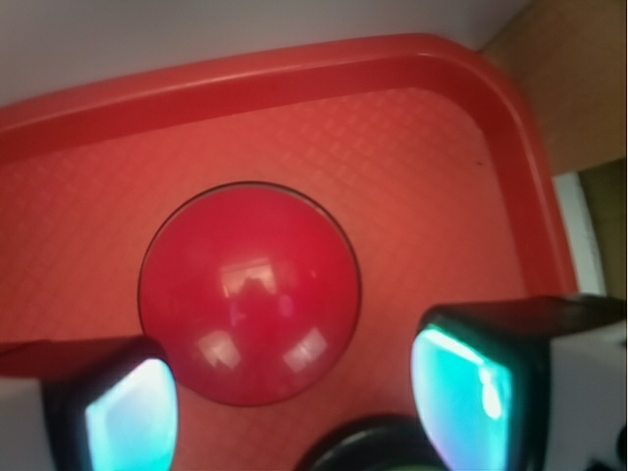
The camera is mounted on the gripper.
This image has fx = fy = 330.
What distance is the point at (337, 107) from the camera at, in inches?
5.8 inches

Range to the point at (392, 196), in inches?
5.8 inches

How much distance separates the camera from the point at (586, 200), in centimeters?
17.0 centimeters

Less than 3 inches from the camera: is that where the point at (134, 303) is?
no

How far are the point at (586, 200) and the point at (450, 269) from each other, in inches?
4.0 inches

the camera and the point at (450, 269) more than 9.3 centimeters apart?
yes

